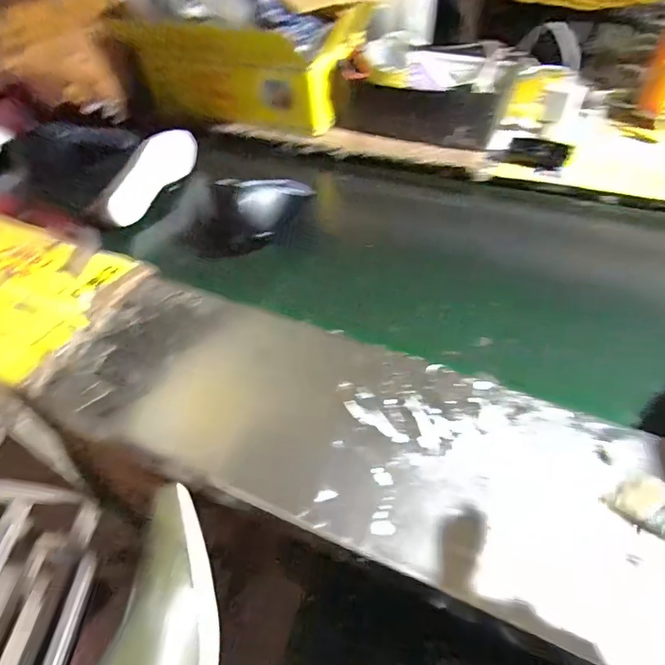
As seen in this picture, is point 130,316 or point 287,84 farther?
point 287,84

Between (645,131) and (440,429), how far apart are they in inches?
29.87

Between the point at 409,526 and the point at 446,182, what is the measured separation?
640mm

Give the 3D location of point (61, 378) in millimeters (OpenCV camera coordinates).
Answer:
(-317, 54, 496)

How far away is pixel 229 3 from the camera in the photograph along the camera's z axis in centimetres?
72.7

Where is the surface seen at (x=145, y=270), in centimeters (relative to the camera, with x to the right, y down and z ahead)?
(-27.5, -9.1, 62.7)

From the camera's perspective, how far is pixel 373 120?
0.840 metres

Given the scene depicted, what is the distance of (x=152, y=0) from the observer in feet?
2.492

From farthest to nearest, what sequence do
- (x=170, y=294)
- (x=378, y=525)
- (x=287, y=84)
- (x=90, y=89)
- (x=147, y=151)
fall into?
(x=90, y=89) → (x=287, y=84) → (x=147, y=151) → (x=170, y=294) → (x=378, y=525)

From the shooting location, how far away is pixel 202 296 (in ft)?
1.908

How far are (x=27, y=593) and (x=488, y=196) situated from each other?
107.6cm

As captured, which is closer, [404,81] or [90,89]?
[404,81]

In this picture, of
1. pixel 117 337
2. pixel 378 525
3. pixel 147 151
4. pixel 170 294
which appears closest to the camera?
pixel 378 525

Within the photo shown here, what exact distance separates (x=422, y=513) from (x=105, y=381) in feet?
1.239

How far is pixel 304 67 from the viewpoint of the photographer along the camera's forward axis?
30.53 inches

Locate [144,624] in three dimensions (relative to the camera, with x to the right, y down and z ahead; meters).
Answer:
(-0.133, 0.206, 0.299)

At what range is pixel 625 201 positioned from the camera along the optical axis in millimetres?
707

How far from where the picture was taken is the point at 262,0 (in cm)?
69.5

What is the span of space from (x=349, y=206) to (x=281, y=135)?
7.93 inches

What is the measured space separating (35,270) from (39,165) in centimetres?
45.9

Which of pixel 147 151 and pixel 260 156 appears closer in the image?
pixel 147 151

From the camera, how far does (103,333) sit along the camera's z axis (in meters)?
0.535

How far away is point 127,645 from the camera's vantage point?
295mm
